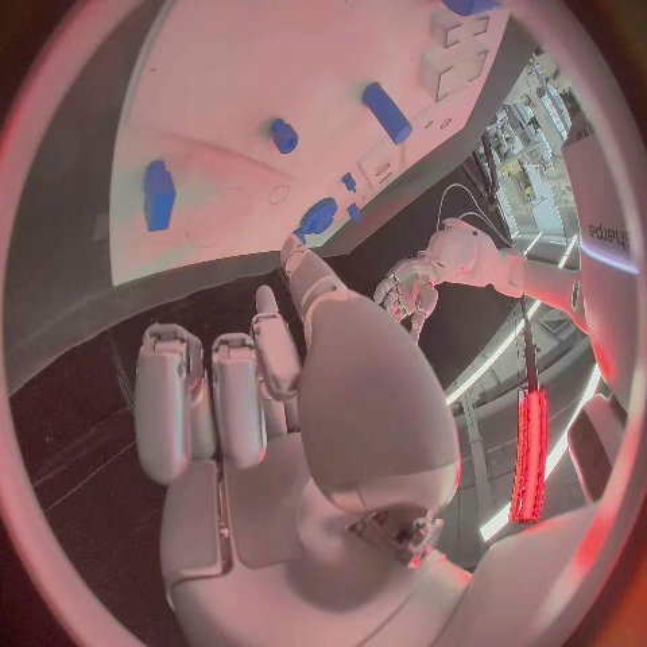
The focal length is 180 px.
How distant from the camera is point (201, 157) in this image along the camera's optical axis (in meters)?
0.078

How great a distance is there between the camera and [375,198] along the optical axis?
0.352 meters

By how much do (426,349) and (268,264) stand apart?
1087mm

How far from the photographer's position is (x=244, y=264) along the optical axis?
0.256 metres

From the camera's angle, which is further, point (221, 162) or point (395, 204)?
point (395, 204)

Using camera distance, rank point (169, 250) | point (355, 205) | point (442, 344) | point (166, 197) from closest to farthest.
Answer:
1. point (166, 197)
2. point (169, 250)
3. point (355, 205)
4. point (442, 344)

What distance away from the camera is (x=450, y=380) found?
3.481ft

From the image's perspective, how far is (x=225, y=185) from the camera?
11.1 centimetres

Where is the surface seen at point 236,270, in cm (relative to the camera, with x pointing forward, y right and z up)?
(25.2, -12.0, 6.3)

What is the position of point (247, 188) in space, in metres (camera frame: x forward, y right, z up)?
(0.128, -0.058, 0.090)

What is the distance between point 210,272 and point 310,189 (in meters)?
0.149

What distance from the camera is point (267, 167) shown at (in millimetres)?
122

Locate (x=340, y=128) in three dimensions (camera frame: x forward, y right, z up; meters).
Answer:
(0.112, 0.018, 0.123)

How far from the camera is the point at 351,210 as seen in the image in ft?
1.014

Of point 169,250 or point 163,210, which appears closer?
point 163,210

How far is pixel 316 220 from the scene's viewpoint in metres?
0.234

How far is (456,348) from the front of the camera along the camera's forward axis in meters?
1.005

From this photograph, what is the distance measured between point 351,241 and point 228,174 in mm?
575

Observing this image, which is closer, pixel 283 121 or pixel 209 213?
pixel 283 121

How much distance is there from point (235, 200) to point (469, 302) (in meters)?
1.281

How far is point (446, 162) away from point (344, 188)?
40.6 centimetres

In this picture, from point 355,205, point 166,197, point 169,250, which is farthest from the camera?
point 355,205

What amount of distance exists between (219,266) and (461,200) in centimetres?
94.0
